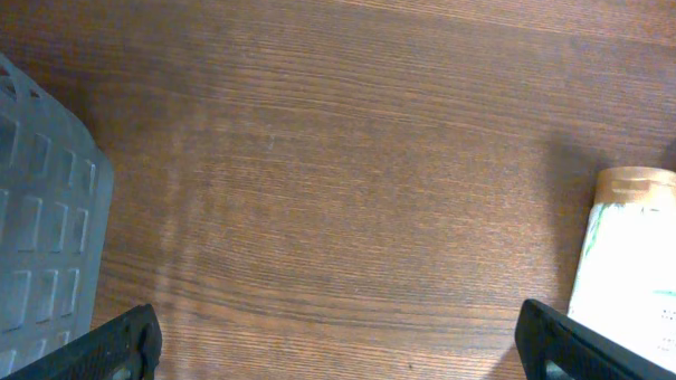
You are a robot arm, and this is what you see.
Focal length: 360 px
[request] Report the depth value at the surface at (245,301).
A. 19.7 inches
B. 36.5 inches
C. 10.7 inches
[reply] C
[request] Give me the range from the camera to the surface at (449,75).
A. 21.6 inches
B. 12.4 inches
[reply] B
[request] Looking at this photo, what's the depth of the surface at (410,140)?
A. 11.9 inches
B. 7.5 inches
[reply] A
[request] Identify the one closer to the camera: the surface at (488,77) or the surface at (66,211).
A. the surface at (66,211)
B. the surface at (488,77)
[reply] A
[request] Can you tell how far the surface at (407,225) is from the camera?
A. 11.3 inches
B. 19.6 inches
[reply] A
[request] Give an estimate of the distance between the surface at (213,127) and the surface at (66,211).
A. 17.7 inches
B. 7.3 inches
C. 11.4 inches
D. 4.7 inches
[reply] D
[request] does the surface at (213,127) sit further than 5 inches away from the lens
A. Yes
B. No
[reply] A
